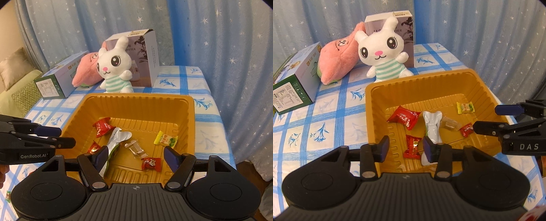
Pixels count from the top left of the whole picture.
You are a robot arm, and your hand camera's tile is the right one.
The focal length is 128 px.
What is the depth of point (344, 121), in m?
0.30
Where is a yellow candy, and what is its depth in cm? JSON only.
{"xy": [465, 108], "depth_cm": 28.8}
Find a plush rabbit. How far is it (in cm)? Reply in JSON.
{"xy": [384, 54], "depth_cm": 28.4}
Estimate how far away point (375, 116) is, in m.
0.24
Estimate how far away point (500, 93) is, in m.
0.87
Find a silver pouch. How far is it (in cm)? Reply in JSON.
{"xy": [432, 126], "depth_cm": 25.0}
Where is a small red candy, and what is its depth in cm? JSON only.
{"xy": [412, 146], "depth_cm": 23.5}
